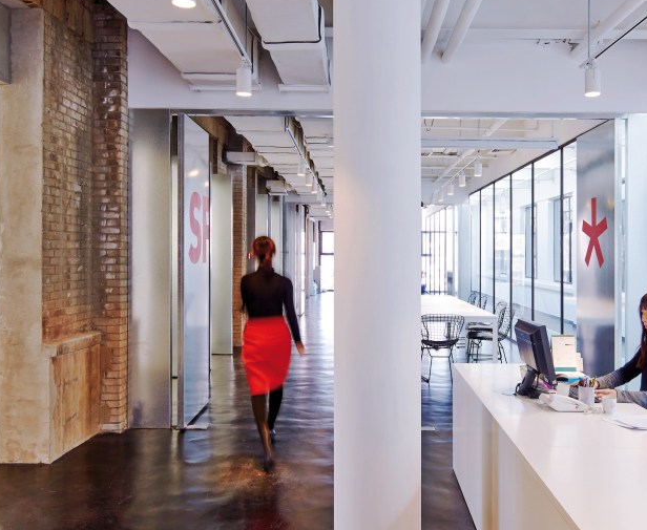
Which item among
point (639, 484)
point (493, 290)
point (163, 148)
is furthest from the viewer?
point (493, 290)

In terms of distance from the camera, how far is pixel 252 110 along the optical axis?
7011 millimetres

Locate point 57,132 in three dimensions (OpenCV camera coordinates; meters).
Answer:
(-2.16, -1.09, 6.17)

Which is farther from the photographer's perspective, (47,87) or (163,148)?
(163,148)

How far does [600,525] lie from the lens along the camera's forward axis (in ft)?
7.76

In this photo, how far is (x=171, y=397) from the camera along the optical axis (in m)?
7.24

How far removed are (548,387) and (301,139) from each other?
6.56 m

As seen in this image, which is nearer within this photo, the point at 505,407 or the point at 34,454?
the point at 505,407

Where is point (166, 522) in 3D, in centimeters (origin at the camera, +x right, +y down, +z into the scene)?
(-94, 154, 488)

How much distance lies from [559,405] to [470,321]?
6129 millimetres

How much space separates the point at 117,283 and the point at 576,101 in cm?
458

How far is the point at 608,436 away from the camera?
350 centimetres

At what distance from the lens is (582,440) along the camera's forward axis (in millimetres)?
3413

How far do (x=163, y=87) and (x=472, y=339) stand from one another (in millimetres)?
5267

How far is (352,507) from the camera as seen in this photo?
158 inches

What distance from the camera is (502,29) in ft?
21.4

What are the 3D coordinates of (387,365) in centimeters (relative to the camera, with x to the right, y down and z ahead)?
(33, 50, 391)

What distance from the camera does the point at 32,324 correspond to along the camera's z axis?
6.01 metres

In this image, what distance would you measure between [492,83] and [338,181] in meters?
3.58

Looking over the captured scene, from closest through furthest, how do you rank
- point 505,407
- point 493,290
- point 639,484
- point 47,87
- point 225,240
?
1. point 639,484
2. point 505,407
3. point 47,87
4. point 225,240
5. point 493,290

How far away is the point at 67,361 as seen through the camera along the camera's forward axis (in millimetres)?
6330

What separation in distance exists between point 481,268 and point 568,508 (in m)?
15.9
